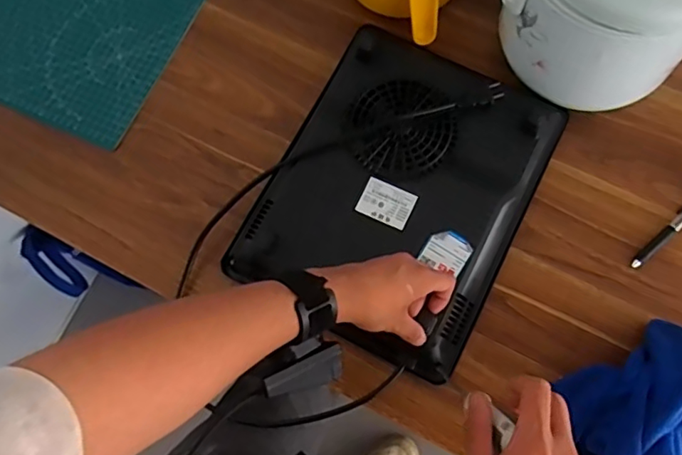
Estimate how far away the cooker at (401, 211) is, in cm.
60.2
